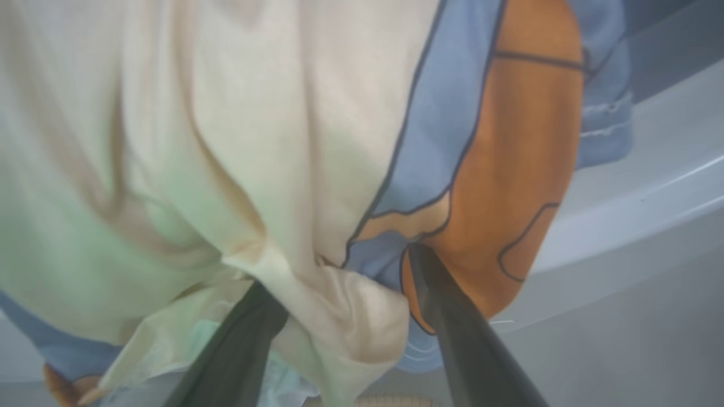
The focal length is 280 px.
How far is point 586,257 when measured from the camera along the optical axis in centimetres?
13.3

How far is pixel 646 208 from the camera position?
11.6 cm

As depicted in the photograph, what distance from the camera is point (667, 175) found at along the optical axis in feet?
0.347

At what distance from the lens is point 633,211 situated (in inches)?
4.62

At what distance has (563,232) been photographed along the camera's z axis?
0.127 metres

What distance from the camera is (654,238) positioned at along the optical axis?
0.400 feet
